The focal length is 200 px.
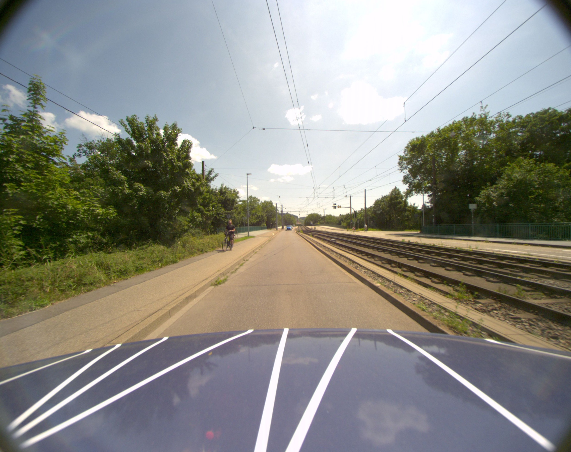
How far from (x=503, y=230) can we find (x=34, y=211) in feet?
104

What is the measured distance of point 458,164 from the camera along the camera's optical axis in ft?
90.1

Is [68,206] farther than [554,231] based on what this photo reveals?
No

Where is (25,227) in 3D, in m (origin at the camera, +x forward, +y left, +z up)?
(4.38, 5.71, 0.01)

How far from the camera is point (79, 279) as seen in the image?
4446mm

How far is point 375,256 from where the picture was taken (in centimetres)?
874

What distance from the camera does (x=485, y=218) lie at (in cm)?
2153

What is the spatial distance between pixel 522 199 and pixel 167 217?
28.4 metres

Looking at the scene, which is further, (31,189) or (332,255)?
(332,255)

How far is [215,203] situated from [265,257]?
20900 millimetres

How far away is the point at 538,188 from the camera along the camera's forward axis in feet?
57.3

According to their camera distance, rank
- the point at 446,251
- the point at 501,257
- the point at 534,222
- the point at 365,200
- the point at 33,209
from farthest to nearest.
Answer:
the point at 365,200, the point at 534,222, the point at 446,251, the point at 501,257, the point at 33,209

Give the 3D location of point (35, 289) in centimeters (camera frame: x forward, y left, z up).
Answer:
(376, 471, -116)

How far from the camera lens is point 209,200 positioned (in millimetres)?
25801

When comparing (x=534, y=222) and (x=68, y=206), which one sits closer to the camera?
(x=68, y=206)

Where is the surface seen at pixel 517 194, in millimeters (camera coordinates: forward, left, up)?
(18340, -21093, 3061)

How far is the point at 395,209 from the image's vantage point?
54.5m

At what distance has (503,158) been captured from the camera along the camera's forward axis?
25.9 m

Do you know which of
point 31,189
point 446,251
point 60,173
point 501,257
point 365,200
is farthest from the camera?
point 365,200

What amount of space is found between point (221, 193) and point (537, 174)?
35.5 m

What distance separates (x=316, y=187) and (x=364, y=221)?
38444 millimetres

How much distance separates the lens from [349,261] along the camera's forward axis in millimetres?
7747

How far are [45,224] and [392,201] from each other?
6105cm
